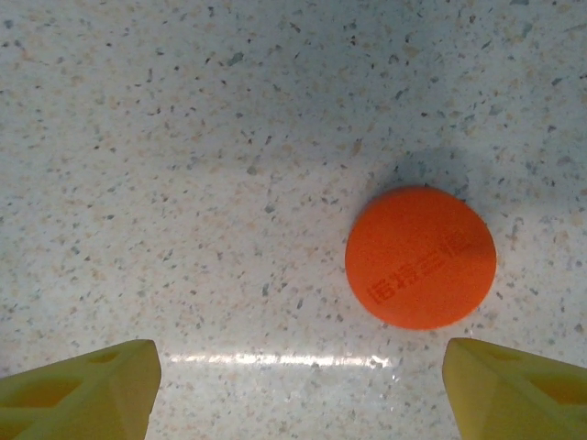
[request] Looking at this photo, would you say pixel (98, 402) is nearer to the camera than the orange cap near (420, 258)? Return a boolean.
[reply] true
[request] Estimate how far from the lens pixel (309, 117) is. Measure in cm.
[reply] 14.0 cm
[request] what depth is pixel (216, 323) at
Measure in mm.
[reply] 166 mm
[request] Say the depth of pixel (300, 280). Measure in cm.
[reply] 15.3 cm
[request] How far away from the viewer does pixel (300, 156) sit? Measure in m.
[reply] 0.143 m
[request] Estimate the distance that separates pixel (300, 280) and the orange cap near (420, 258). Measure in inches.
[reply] 2.0 in
